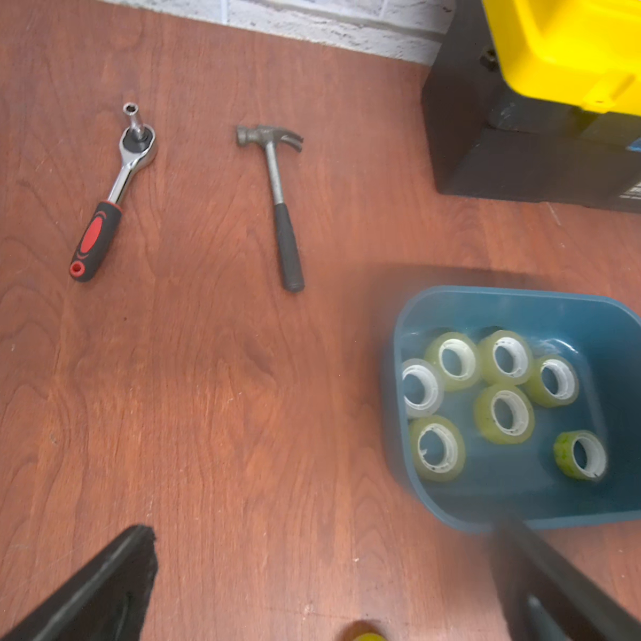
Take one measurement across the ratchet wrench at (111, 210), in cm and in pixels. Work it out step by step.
Real span ≈ 14.3 cm
Opposite edges: (88, 280), (142, 121)
Apparent span = √((142 - 88)² + (280 - 121)²) = 168 px
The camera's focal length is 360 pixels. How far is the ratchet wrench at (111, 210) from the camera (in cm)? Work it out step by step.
Distance = focal length × real span / apparent span = 360 × 14.3 / 168 = 30.6 cm
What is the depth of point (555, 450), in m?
0.33
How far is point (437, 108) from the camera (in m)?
0.39
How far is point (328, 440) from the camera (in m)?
0.30
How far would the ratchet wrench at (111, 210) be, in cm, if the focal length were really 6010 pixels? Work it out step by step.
Distance = focal length × real span / apparent span = 6010 × 14.3 / 168 = 511.6 cm
